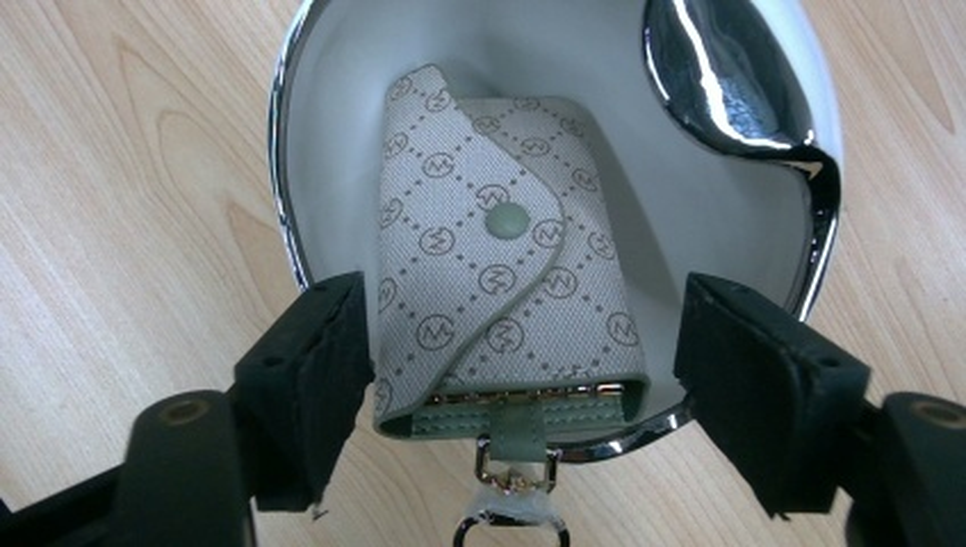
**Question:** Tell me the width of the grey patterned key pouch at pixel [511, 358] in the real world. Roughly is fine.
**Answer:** approximately 6 centimetres

